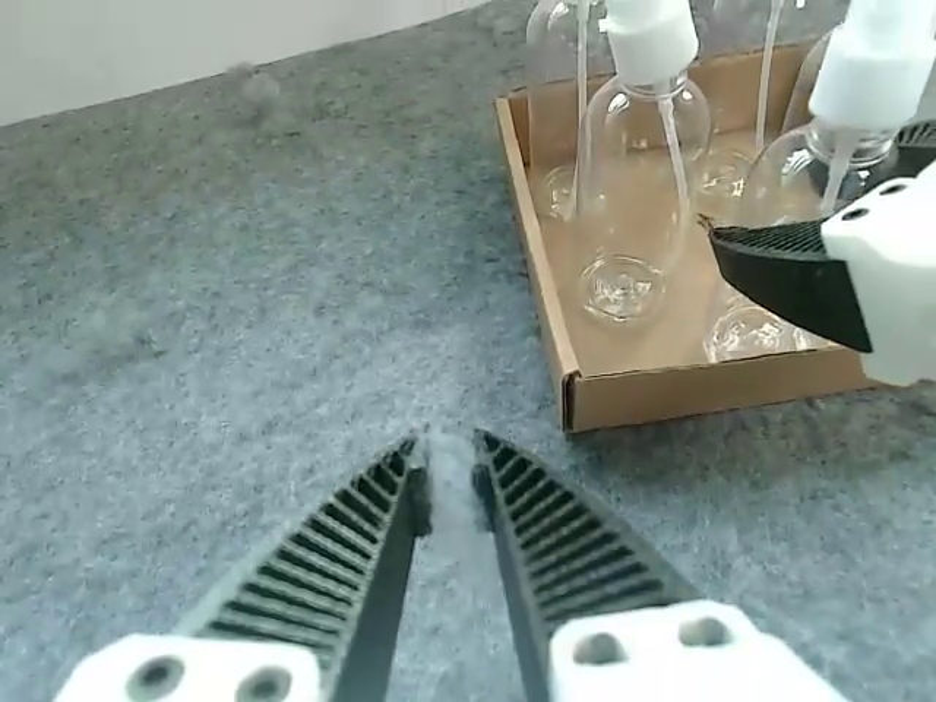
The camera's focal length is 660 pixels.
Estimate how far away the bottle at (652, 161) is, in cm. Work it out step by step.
True size: about 3.5 cm
Edge pixels: (588, 157), (696, 164)
Size in the image = sqrt((696 - 588)^2 + (164 - 157)^2) = 108 px
Distance from the camera = focal length * true size / size in the image = 660 * 3.5 / 108 = 21.4 cm
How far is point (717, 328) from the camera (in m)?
0.256
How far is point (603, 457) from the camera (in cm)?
23.7
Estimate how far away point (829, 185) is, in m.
0.174
